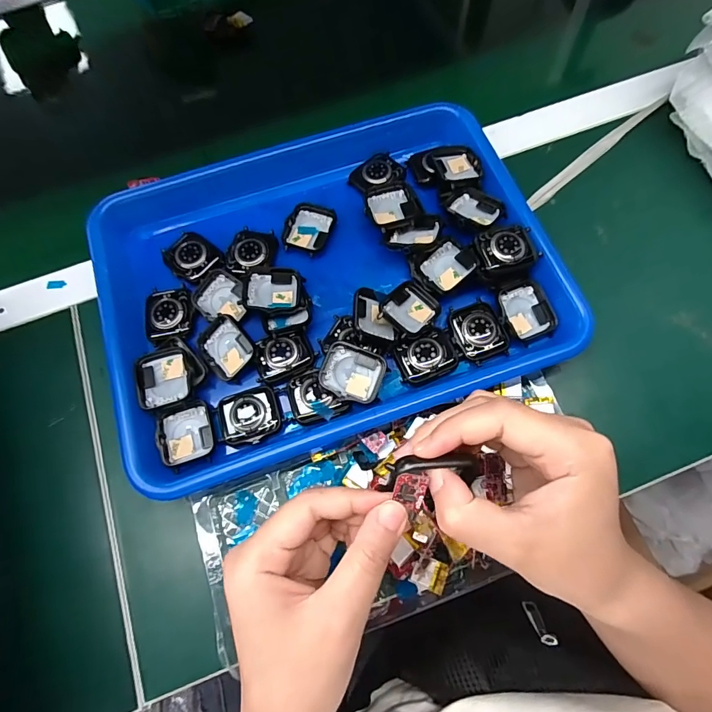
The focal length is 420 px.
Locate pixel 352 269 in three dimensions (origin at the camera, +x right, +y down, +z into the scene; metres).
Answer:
(-0.003, -0.069, 0.334)

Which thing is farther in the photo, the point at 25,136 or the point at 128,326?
the point at 25,136

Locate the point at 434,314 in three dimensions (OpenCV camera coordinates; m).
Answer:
(0.059, -0.032, 0.316)

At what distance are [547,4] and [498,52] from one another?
0.851 feet

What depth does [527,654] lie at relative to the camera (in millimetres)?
321

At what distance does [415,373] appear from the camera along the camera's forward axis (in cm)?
30.0

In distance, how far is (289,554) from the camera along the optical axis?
189mm

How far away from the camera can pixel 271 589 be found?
0.179 m

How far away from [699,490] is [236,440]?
0.754 meters

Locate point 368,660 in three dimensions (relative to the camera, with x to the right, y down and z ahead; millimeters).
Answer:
(11, 275, 379)

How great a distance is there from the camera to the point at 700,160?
1.206 feet

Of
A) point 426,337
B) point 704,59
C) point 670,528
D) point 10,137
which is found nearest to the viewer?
point 426,337

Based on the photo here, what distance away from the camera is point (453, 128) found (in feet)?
1.205

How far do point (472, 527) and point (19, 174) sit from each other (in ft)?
5.772

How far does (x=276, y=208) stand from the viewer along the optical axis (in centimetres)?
35.8

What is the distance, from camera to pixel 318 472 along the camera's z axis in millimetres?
296

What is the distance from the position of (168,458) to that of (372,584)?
0.172 m

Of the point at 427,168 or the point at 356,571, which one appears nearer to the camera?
the point at 356,571

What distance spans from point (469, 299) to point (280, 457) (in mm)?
181

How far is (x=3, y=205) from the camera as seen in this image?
1.333 m

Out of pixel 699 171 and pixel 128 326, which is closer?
pixel 128 326

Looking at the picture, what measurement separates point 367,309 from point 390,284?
0.033 m

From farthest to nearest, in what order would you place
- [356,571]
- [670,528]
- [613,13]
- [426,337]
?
[613,13], [670,528], [426,337], [356,571]
